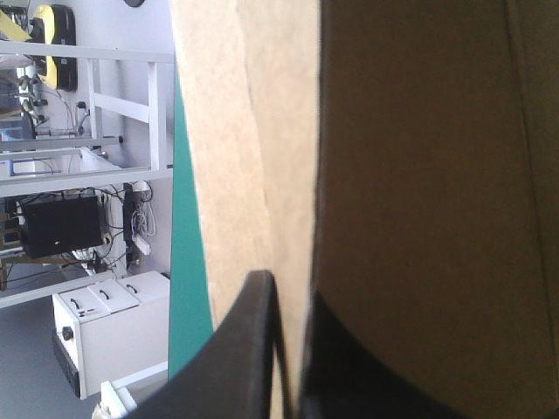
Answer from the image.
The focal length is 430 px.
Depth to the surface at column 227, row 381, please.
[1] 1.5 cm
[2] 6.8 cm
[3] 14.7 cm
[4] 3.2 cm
[2] 6.8 cm
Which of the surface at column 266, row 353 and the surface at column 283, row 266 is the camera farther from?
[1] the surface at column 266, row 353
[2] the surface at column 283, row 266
[2] the surface at column 283, row 266
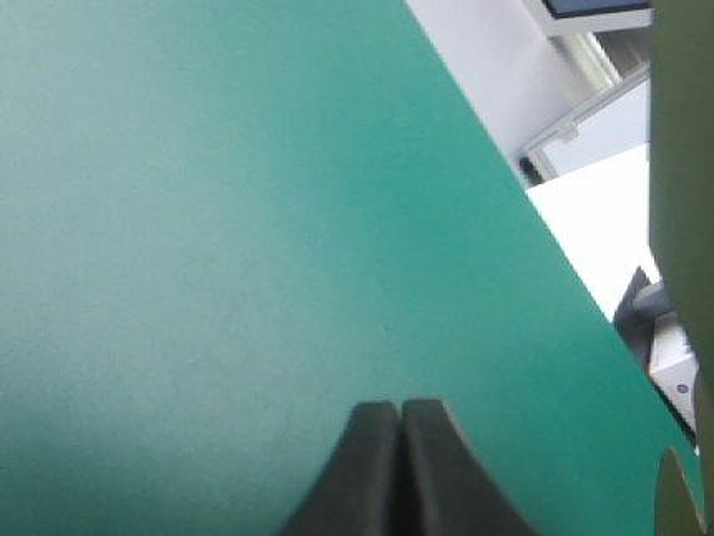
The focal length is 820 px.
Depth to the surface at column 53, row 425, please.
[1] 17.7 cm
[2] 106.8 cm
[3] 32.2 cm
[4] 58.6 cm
[3] 32.2 cm
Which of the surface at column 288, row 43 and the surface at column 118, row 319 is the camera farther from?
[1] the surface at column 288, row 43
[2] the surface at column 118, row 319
[1] the surface at column 288, row 43
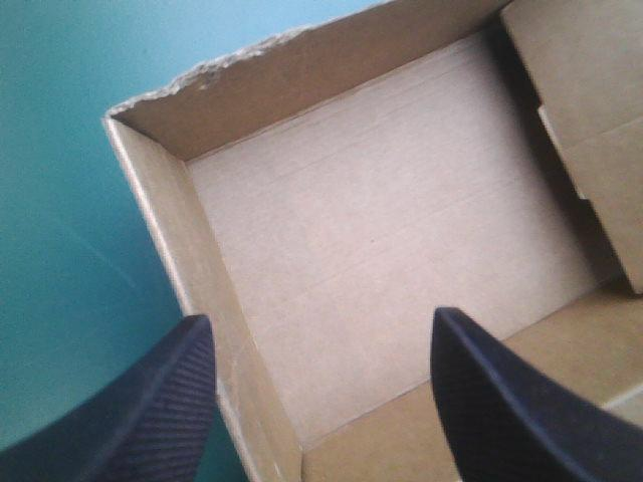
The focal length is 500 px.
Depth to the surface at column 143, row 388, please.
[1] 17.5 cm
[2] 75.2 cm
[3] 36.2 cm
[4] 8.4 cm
[4] 8.4 cm
